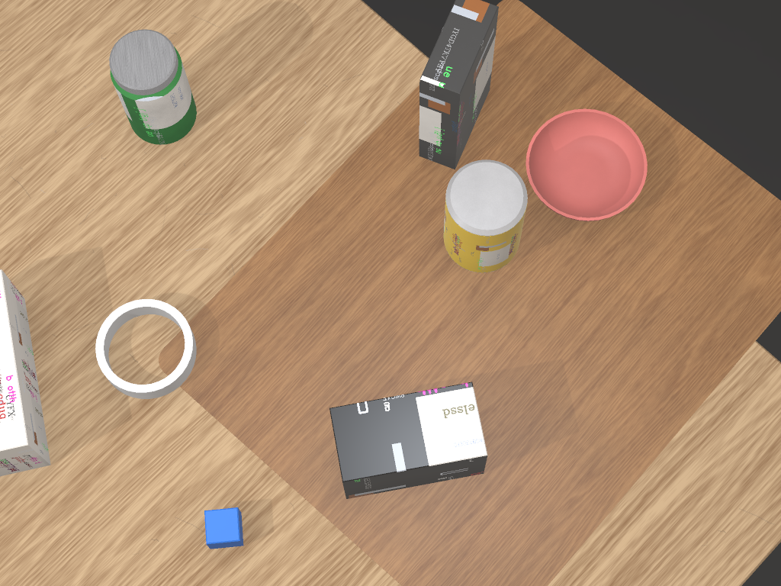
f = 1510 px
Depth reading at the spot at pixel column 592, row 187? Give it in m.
1.47 m

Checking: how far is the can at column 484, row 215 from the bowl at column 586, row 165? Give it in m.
0.18 m

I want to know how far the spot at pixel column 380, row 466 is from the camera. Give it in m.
1.31 m

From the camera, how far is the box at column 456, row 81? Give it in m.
1.33 m

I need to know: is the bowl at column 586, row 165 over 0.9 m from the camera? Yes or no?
Yes

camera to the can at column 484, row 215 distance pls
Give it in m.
1.35 m

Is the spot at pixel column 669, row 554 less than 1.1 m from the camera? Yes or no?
No

